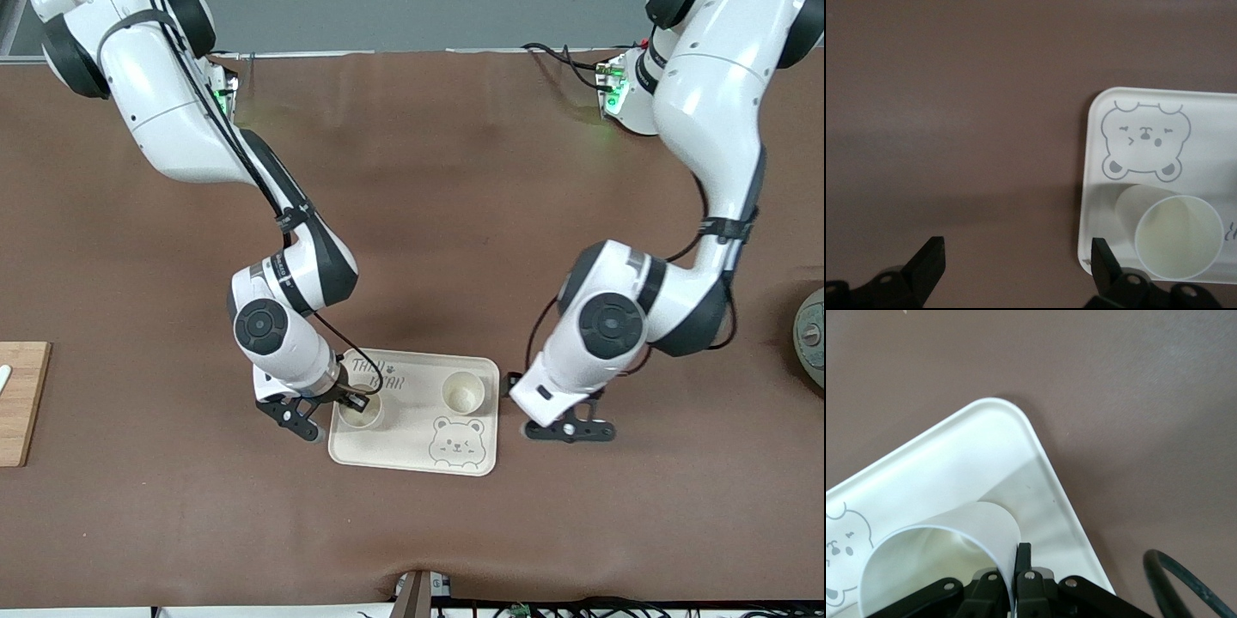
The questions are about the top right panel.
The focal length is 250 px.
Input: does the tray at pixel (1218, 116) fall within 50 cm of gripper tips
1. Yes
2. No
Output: 1
